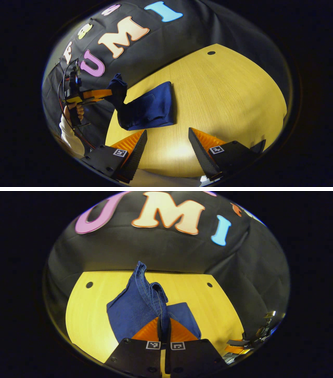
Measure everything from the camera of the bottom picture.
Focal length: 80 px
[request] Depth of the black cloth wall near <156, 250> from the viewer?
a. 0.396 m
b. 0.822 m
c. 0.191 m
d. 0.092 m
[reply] a.
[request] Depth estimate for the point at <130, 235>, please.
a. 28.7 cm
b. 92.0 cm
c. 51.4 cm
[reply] a.
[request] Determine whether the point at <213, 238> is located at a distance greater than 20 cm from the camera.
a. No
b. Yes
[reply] b.
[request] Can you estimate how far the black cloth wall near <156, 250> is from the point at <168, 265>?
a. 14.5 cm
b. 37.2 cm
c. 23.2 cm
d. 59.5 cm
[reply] a.
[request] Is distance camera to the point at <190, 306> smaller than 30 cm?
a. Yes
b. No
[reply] b.
